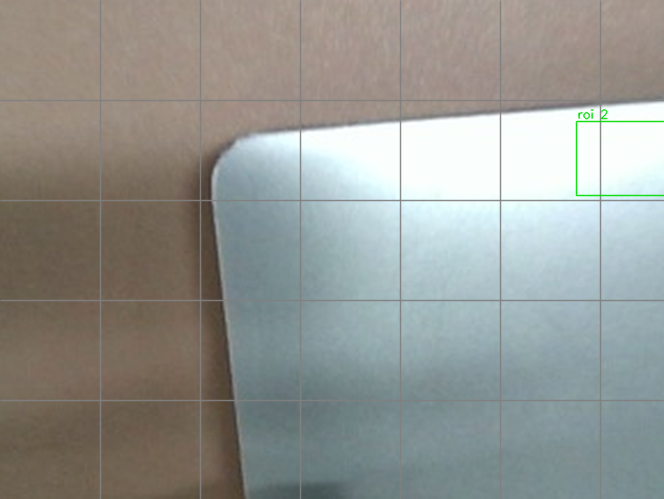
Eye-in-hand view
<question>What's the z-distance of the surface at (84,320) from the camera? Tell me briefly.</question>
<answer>Approximately 175 mm.</answer>
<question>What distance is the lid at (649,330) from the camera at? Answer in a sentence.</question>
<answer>The camera is 185 mm from the lid at (649,330).</answer>
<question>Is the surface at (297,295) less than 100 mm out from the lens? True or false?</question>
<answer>false</answer>
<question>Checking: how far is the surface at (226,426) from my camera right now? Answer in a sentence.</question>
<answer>The camera is 183 mm from the surface at (226,426).</answer>
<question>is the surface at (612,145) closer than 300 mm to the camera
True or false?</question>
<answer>true</answer>
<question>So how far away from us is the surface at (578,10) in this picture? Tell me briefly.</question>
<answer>Estimated at 175 mm.</answer>
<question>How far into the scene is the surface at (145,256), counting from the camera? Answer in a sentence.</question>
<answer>It's about 175 mm away.</answer>
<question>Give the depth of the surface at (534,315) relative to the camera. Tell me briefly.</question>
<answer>About 181 mm.</answer>
